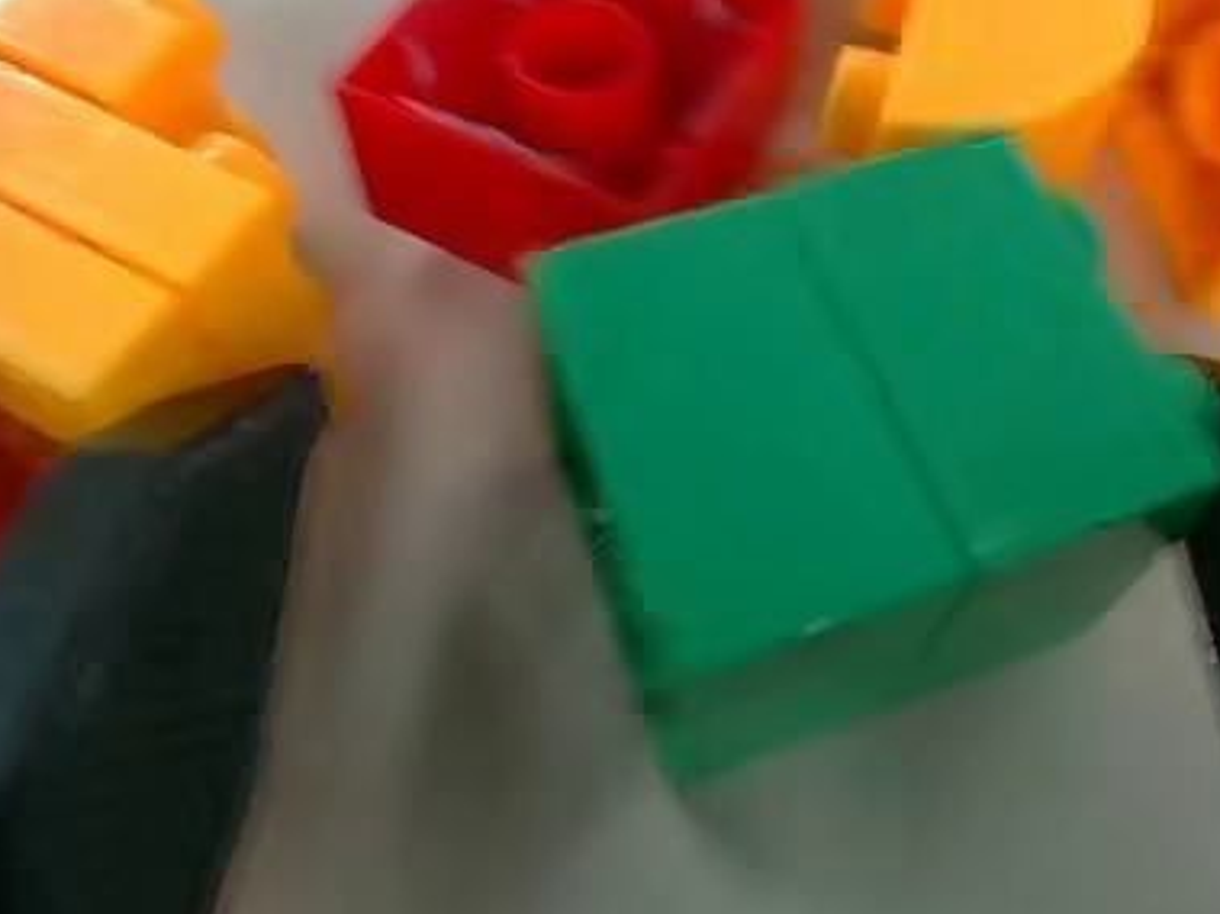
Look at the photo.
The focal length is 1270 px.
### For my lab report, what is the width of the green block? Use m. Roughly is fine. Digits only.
0.04

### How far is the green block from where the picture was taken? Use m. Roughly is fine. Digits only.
0.08

